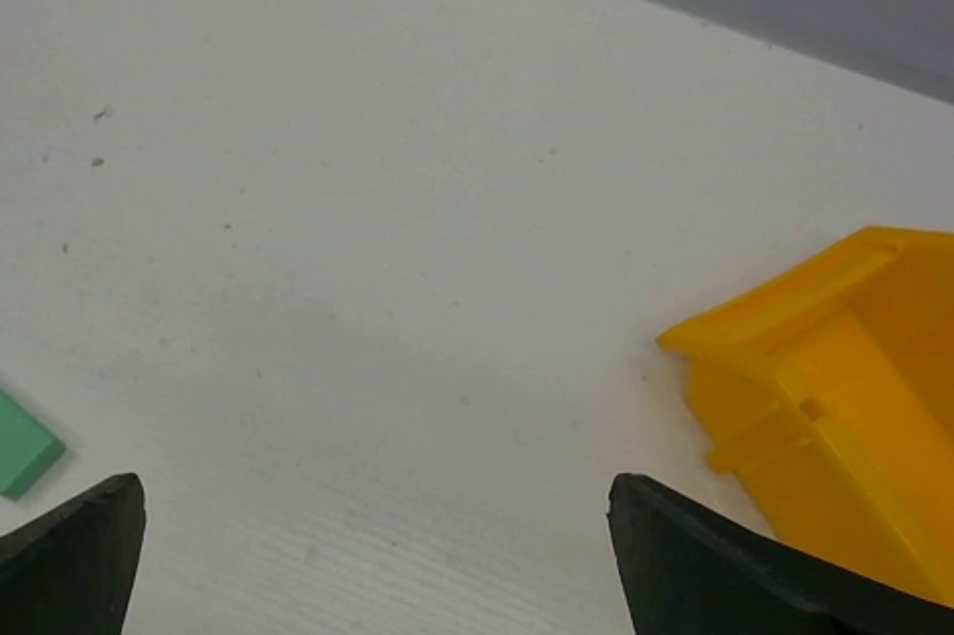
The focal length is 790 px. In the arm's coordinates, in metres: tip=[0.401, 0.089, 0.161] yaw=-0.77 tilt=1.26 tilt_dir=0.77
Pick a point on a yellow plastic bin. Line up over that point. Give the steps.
Yellow plastic bin: at (851, 386)
Where the gripper would land: (357, 586)
Error right in the image ≈ 0.224 m
Error up in the image ≈ 0.089 m
Image right, in the arm's axes = (cos(yaw), sin(yaw)) = (cos(-0.77), sin(-0.77)) = (0.718, -0.696)
Image up, in the arm's axes = (-sin(yaw), cos(yaw)) = (0.696, 0.718)
Move = error right × image right + error up × image up = 0.224 × (0.718, -0.696) + 0.089 × (0.696, 0.718) = (0.223, -0.092) m
Goal = tip + move = (0.401, 0.089) + (0.223, -0.092) = (0.624, -0.003) m
Distance to move = √(0.223² + (-0.092)²) = 0.241 m
Already lined up (within 0.02 m)? 0.241 ≥ 0.02, so no
